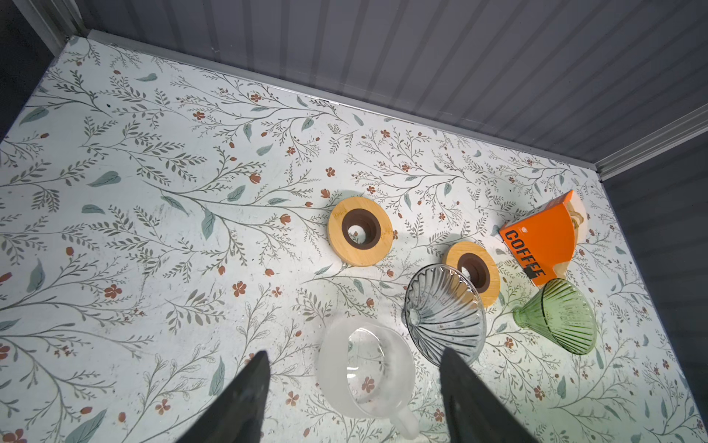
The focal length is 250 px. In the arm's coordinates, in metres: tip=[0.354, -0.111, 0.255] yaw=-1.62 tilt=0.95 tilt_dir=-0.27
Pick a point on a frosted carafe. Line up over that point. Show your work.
Frosted carafe: at (366, 368)
Where the gripper would land: (295, 356)
Gap right in the picture ≈ 0.091 m
Gap up in the picture ≈ -0.015 m
Picture right, in the arm's axes = (cos(yaw), sin(yaw)) = (cos(-1.62), sin(-1.62)) = (-0.049, -0.999)
Picture up, in the arm's axes = (-sin(yaw), cos(yaw)) = (0.999, -0.049)
Move = gap right × picture right + gap up × picture up = 0.091 × (-0.049, -0.999) + (-0.015) × (0.999, -0.049) = (-0.019, -0.090) m
Target = tip + move = (0.354, -0.111) + (-0.019, -0.090) = (0.335, -0.201) m
Length of the move = √((-0.019)² + (-0.090)²) = 0.092 m
Lined up before the move (within 0.02 m)? 0.092 ≥ 0.02, so no
